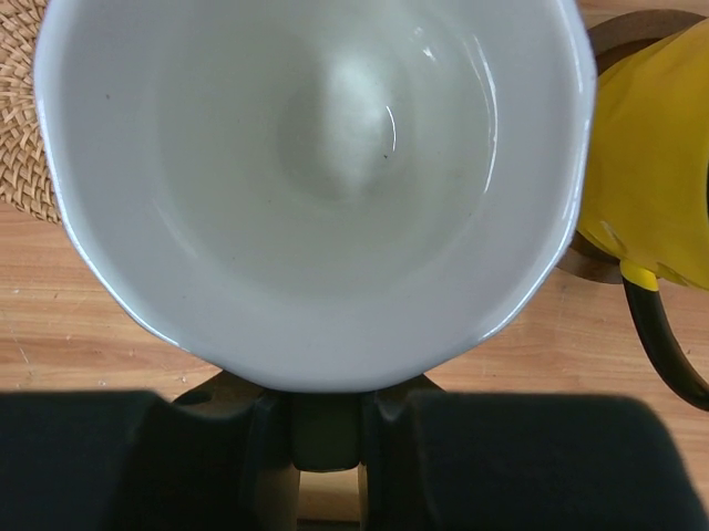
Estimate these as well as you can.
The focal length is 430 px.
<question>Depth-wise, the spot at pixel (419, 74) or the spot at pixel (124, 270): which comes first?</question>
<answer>spot at pixel (124, 270)</answer>
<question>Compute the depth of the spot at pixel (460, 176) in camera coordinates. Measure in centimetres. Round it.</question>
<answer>9</answer>
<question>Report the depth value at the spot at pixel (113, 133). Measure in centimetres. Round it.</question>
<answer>7</answer>
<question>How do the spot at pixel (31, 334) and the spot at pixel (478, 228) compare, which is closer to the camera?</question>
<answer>spot at pixel (478, 228)</answer>
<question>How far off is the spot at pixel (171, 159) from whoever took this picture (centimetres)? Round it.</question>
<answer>8</answer>
